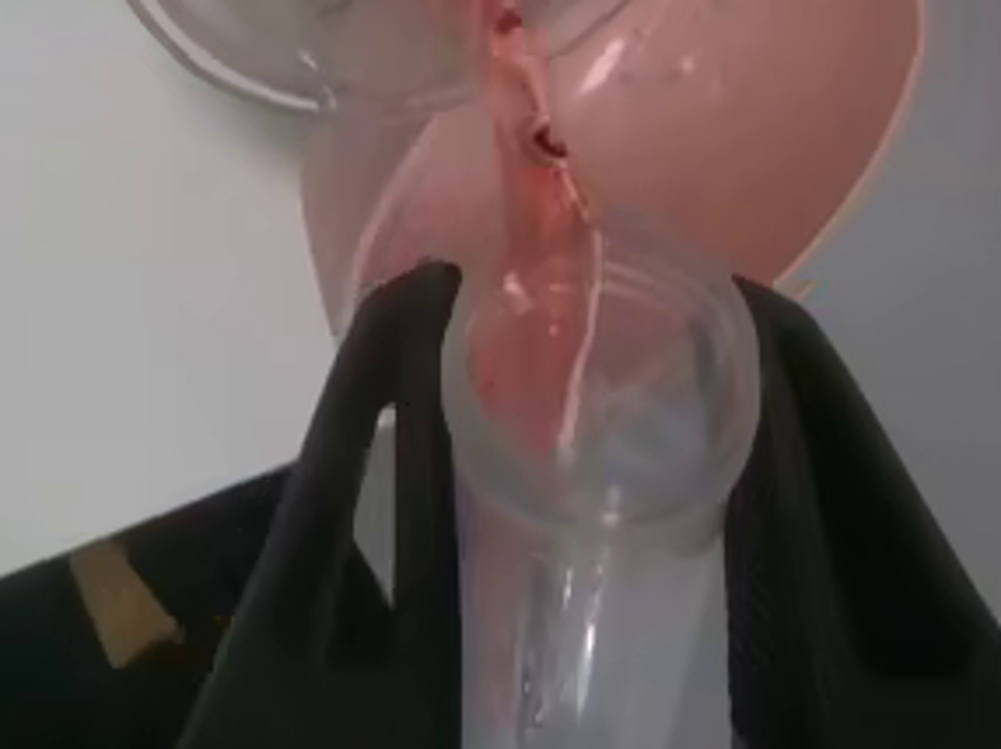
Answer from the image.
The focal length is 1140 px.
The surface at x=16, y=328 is 0.0 cm above the table.
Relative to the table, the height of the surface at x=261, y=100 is 0.0 cm.
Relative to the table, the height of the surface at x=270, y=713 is 17.3 cm.
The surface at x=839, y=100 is 6.2 cm above the table.
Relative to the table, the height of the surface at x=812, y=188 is 6.6 cm.
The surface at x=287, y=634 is 16.8 cm above the table.
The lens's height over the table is 20.0 cm.
